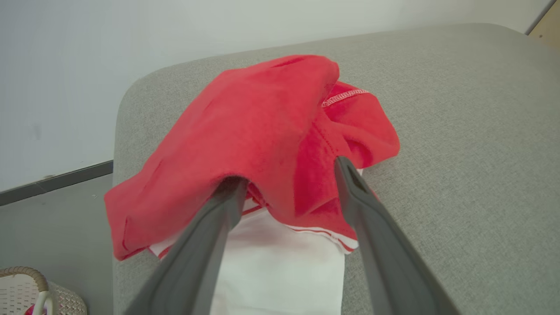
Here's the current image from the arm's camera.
Q: distance between the surface at [144, 41] and the surface at [198, 29]?
Answer:
About 9.6 centimetres.
whats closer to the camera the surface at [75, 223] or the surface at [144, 41]
Answer:
The surface at [144, 41].
distance camera the surface at [167, 55]
Answer:
About 40.5 centimetres.
